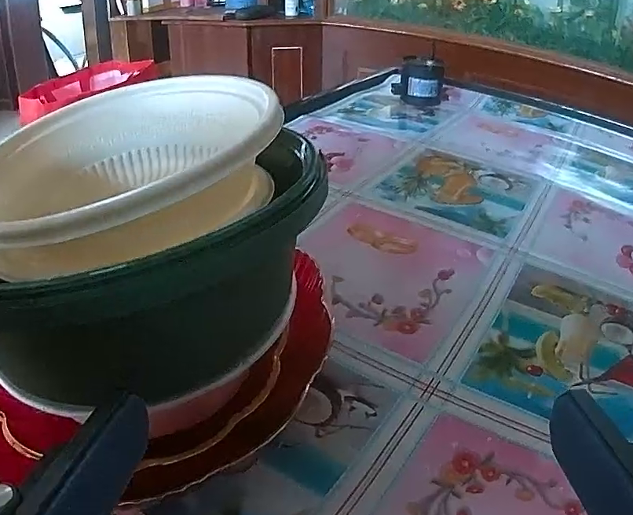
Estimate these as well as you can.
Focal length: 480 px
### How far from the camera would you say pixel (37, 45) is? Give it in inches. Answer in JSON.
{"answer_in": 118.7}

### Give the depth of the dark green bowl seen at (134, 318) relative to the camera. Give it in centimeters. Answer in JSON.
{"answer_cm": 12.1}

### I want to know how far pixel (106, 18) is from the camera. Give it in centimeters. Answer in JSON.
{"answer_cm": 190.4}

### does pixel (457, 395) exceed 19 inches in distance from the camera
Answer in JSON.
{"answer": false}

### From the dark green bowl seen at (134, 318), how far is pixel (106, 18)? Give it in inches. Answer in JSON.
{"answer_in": 90.7}

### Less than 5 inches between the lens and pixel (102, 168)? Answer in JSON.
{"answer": false}

